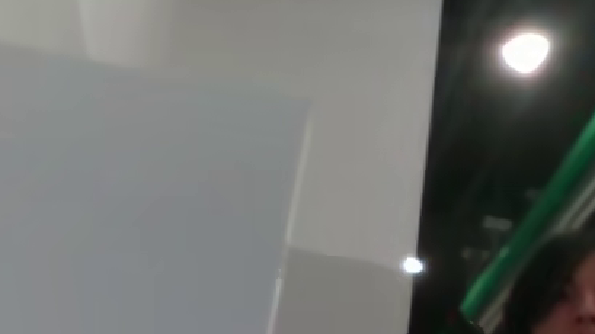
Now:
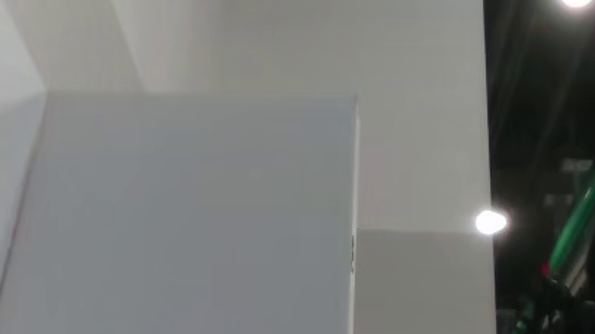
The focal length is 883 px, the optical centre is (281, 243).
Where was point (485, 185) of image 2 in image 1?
[413, 223]
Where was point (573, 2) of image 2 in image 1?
[519, 67]
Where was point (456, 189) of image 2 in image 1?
[385, 222]
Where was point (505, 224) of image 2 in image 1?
[423, 268]
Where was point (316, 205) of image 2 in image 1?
[253, 202]
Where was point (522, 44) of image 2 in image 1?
[465, 98]
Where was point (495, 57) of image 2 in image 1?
[437, 106]
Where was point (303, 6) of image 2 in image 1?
[262, 18]
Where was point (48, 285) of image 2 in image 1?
out of view
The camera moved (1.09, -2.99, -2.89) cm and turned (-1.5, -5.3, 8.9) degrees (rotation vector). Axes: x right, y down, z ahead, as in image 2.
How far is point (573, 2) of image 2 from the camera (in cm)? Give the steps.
In image 1: (519, 67)
Lens distortion: small
Corrected for the turn = (519, 67) rotated by (1.5, 5.3, -8.9) degrees = (577, -5)
Shift in y = -5 − 2 = -7 px, too small to triangulate
Depth by eye ≈ 350.8 cm
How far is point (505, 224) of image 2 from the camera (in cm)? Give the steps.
In image 1: (423, 268)
Lens distortion: small
Corrected for the turn = (423, 268) rotated by (1.5, 5.3, -8.9) degrees = (508, 216)
Shift in y = 216 − 224 = -8 px, too small to triangulate
Depth by eye ≈ 511.0 cm
